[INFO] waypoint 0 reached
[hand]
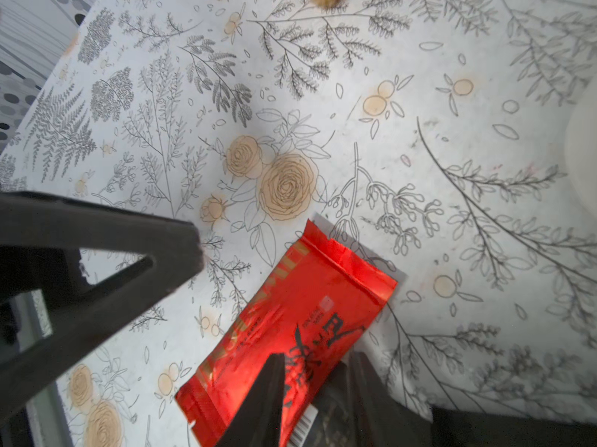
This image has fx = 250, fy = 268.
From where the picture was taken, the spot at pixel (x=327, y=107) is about 0.148 m away.
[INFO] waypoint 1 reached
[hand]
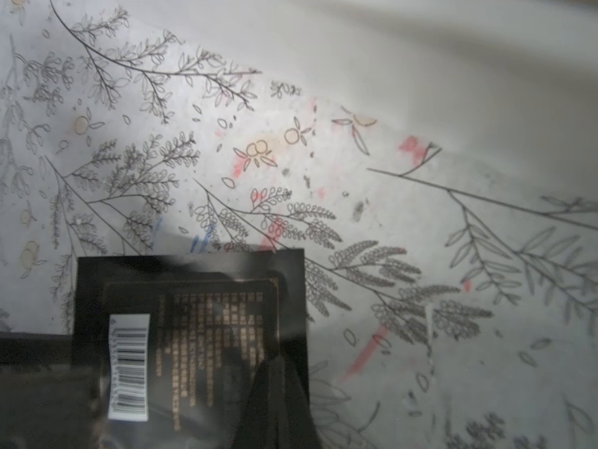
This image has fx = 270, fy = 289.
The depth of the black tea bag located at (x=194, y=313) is 0.100 m.
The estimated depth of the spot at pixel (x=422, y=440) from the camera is 0.090 m.
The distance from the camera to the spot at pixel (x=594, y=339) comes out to 0.085 m.
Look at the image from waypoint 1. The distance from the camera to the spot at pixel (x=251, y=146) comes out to 0.107 m.
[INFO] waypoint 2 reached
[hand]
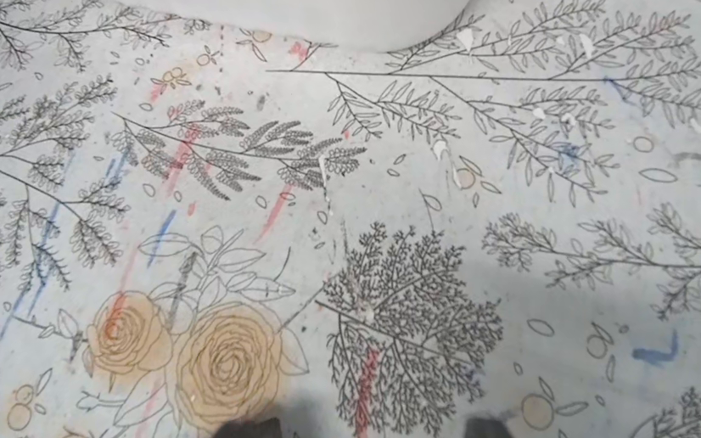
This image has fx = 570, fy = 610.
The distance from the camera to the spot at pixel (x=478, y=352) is 0.187 m.
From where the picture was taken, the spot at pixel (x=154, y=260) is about 0.219 m away.
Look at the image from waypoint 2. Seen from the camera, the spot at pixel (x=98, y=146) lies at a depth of 0.241 m.
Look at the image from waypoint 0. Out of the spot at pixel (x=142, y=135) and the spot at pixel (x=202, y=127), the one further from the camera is the spot at pixel (x=142, y=135).
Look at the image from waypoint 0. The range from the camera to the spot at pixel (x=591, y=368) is 0.081 m.
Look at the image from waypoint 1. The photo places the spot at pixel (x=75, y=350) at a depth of 0.102 m.
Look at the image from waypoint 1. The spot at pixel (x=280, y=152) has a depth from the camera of 0.105 m.
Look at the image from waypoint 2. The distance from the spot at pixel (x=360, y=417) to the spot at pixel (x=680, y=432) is 0.092 m.
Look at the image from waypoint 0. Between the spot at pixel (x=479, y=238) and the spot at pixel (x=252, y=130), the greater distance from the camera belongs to the spot at pixel (x=252, y=130).
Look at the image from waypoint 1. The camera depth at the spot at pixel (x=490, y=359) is 0.089 m.
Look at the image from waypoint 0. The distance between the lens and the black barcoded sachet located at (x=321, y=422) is 0.104 m.
